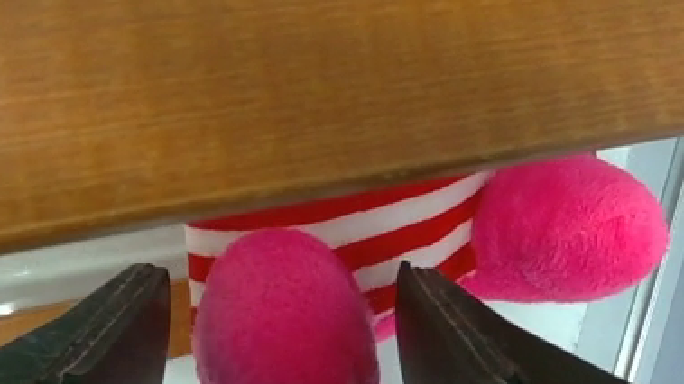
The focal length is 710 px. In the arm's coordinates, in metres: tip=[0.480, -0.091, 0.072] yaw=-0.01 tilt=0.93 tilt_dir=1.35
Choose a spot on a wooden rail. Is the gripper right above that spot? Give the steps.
Wooden rail: pixel (287, 94)
Going straight down, the gripper lands at: (269, 270)
Offset right in the image ~ -0.021 m (measured in the arm's xy plane; from this camera angle, the point appears right of the landing spot)
Offset up in the image ~ 0.023 m
Image right, in the arm's axes = (cos(yaw), sin(yaw)) = (cos(-0.01), sin(-0.01)) = (1.000, -0.010)
Image up, in the arm's axes = (-sin(yaw), cos(yaw)) = (0.010, 1.000)
Move = offset right * image right + offset up * image up = -0.021 * (1.000, -0.010) + 0.023 * (0.010, 1.000) = (-0.021, 0.023) m
Target = tip + move = (0.480, -0.091) + (-0.021, 0.023) = (0.459, -0.068) m
Distance to move = sqrt((-0.021)**2 + 0.023**2) = 0.031 m
Lined up (within 0.02 m)? 0.031 >= 0.02, so no
